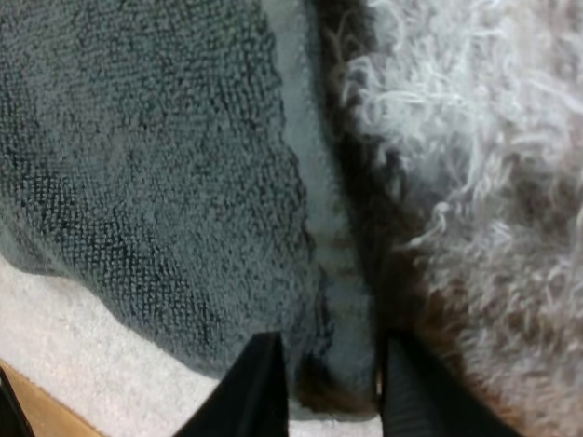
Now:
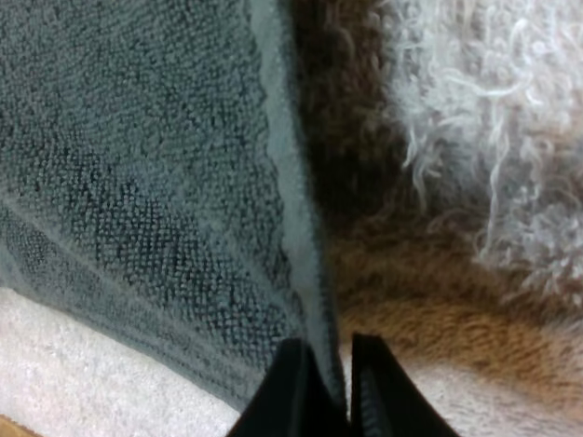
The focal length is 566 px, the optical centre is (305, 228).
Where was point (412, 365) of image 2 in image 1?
hidden
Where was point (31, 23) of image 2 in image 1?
out of view
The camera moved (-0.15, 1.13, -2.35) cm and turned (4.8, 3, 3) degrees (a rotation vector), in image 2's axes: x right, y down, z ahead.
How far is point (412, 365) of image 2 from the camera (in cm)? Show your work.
In image 1: hidden, so can't triangulate
Depth by eye ≈ 13.4 cm
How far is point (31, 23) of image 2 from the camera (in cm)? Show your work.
In image 1: out of view, so can't triangulate
Depth by eye ≈ 15.2 cm
